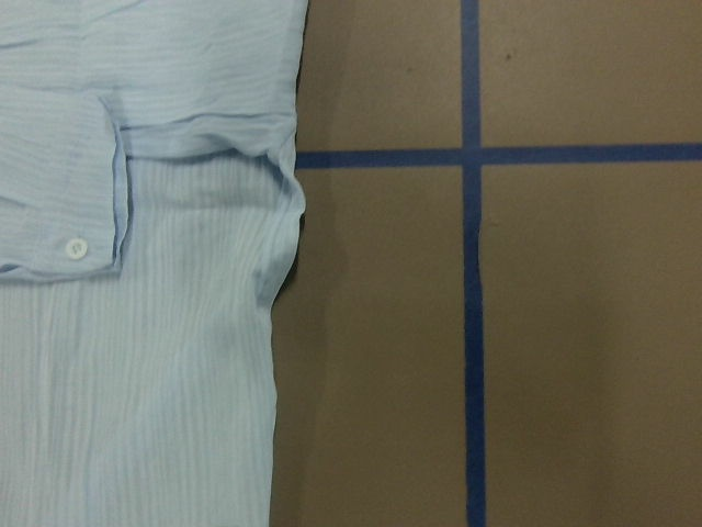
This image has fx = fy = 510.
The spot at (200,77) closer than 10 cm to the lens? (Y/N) N
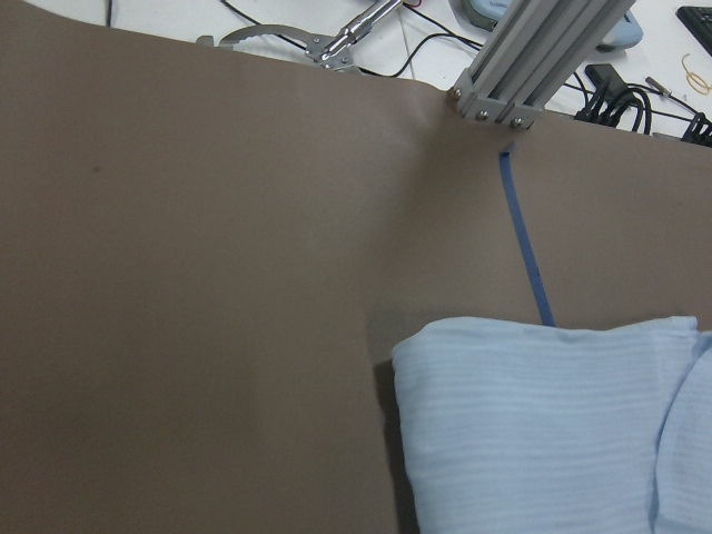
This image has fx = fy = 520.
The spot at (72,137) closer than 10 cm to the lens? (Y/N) N
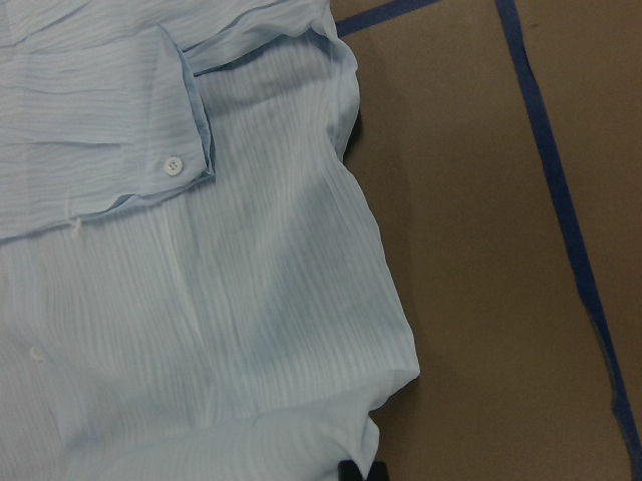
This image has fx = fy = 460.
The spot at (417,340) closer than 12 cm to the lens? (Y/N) N
